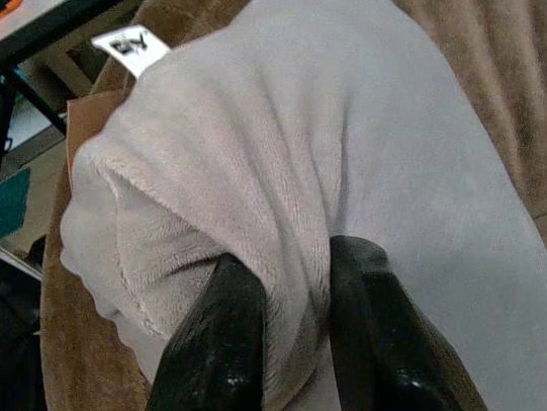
The point at column 250, row 78 has a depth from the camera of 4.2 inches.
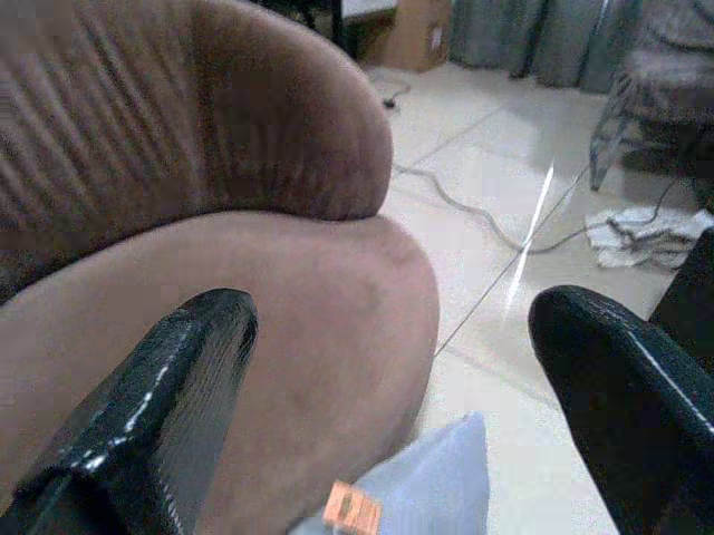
The point at column 331, row 206 has a depth from the camera of 30.7 inches.
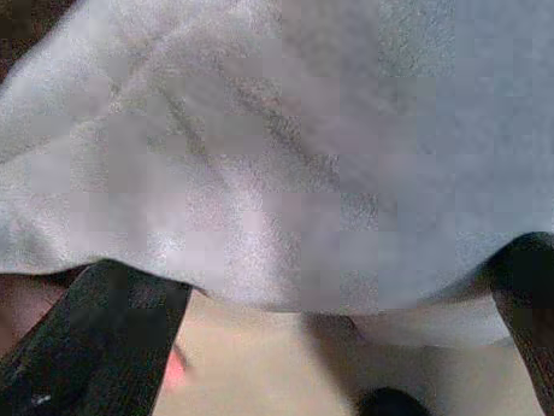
The point at column 241, row 121 has a depth from the camera of 2.9 inches.
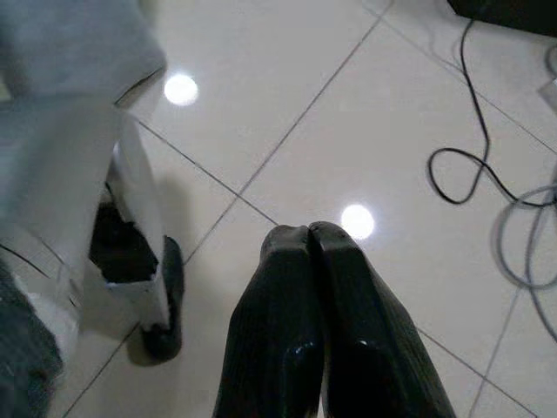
The point at column 344, row 132 has a depth from the camera of 29.1 inches.
